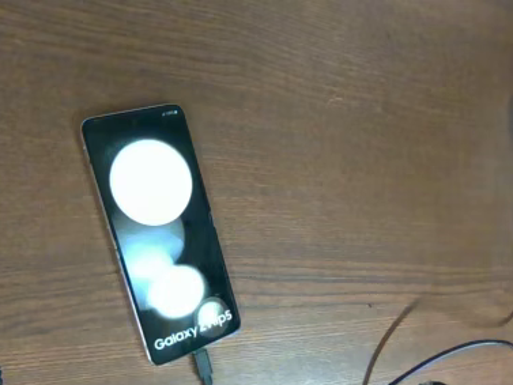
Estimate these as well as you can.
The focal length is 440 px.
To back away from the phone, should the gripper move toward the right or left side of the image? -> right
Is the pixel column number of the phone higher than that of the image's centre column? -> no
